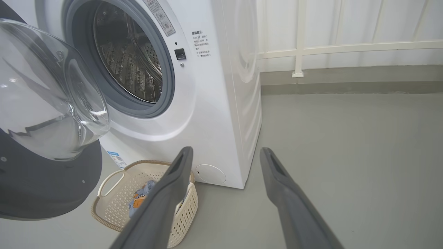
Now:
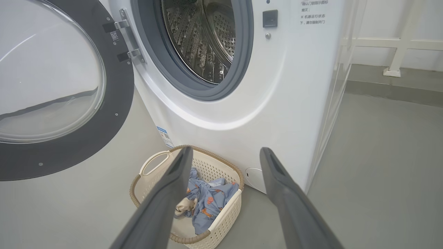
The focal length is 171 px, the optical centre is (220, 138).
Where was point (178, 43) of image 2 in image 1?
[116, 72]
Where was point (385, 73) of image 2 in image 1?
[292, 76]
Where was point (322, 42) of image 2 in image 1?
[213, 67]
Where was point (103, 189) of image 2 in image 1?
[60, 225]
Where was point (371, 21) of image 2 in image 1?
[275, 38]
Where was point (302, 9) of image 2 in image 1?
[196, 48]
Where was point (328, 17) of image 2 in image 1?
[211, 52]
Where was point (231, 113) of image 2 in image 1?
[172, 123]
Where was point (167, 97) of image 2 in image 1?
[113, 120]
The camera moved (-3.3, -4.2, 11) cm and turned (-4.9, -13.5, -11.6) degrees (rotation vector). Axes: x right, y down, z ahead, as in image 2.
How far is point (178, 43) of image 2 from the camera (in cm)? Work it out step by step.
Match in image 1: (116, 72)
Lens distortion: small
Corrected for the turn = (116, 72) rotated by (4.9, 13.5, 11.6) degrees = (177, 47)
Disparity in y = 47 − 43 = 4 px, too small to triangulate
Depth ≈ 53.7 cm
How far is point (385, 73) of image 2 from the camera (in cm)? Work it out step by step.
Match in image 1: (292, 76)
Lens distortion: too large to triangulate
Depth ≈ 83.6 cm
